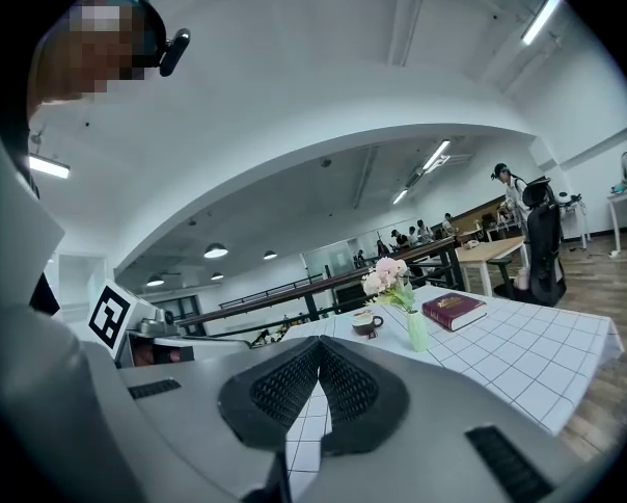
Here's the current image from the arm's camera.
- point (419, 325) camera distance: 35.5 centimeters
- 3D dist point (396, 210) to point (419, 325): 488.8 centimeters
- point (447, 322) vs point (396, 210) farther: point (396, 210)
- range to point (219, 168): 132.4 centimeters
